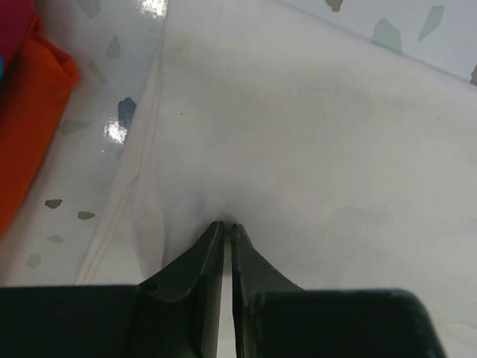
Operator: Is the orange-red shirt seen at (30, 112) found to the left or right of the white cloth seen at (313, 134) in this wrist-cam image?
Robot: left
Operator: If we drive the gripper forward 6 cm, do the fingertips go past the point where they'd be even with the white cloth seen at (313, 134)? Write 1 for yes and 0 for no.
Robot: 1
